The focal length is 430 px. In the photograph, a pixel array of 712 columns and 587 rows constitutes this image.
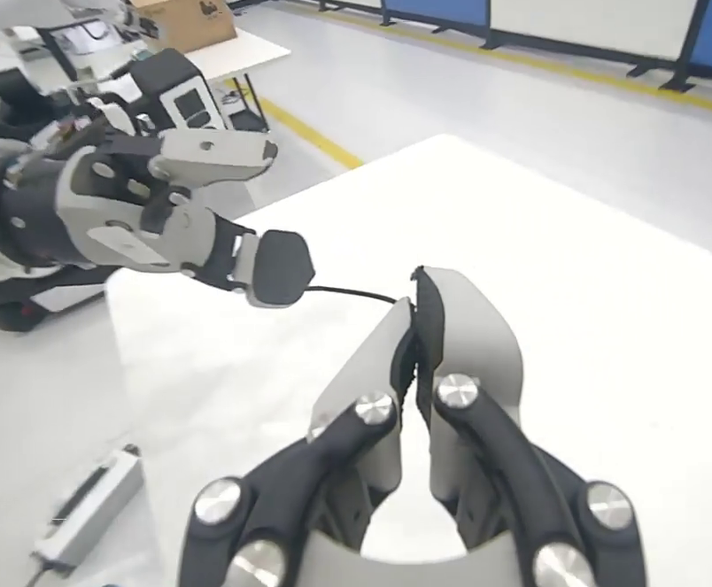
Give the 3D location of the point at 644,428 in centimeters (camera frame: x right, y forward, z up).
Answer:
(23.3, 27.9, -10.8)

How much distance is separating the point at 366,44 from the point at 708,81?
245.8 cm

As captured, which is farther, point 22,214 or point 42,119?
point 42,119

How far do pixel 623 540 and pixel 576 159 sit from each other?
193.7 centimetres

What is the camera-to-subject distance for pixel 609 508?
6.0 centimetres

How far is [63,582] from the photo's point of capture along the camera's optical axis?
1.073 metres

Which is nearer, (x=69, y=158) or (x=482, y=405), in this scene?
(x=482, y=405)

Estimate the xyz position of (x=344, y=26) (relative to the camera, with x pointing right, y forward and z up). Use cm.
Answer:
(-2.9, 381.4, 249.1)

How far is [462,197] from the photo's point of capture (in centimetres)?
55.2

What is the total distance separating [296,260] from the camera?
299 millimetres

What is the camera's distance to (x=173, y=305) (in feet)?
1.731

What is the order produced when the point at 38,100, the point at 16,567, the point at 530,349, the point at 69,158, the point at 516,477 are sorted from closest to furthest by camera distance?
the point at 516,477, the point at 69,158, the point at 530,349, the point at 16,567, the point at 38,100

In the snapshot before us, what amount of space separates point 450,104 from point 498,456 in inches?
100.33

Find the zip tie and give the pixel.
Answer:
(352,292)

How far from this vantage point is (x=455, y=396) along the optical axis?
0.257ft

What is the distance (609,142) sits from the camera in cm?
164.7

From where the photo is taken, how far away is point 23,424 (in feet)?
4.757

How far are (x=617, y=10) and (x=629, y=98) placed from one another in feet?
1.743
